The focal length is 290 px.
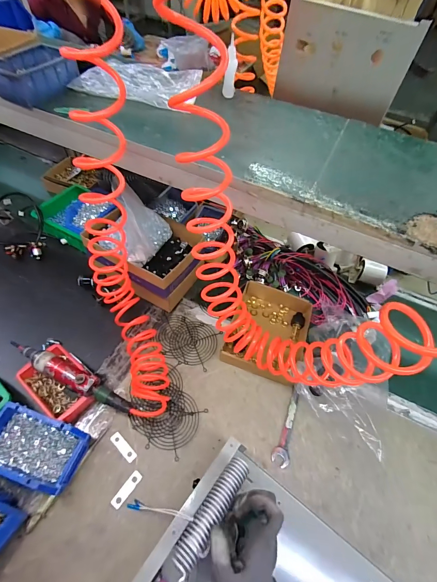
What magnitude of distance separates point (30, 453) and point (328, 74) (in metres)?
1.043

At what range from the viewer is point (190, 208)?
2.853 feet

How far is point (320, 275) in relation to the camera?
78.5 centimetres

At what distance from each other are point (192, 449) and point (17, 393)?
0.355m

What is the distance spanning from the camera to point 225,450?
19.71 inches

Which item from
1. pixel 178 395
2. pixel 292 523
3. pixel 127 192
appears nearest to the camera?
pixel 292 523

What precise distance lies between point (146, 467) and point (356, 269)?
73.5cm

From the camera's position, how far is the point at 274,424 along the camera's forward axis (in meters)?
0.608

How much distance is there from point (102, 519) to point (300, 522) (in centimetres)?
34.7

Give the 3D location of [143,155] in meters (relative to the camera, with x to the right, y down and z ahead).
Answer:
(-0.125, -0.227, 0.484)

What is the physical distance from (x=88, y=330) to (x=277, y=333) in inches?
18.92

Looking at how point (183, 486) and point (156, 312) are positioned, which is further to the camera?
point (156, 312)

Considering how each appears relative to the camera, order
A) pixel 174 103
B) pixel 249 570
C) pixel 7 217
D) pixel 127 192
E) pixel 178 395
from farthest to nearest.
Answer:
pixel 7 217 → pixel 127 192 → pixel 178 395 → pixel 249 570 → pixel 174 103

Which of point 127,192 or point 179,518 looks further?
point 127,192

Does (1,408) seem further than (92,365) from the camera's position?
No

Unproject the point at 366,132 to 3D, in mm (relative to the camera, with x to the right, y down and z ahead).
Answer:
(273, -292, 533)

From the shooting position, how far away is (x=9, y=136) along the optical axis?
3.773 ft

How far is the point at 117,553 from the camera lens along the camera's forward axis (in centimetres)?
47.9

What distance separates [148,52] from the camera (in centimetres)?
170.7

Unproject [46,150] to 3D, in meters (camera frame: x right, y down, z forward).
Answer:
(-0.698, -0.568, 1.171)

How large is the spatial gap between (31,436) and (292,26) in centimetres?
105.9

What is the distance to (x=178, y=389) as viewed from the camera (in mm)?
634

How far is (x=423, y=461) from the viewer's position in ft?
1.915
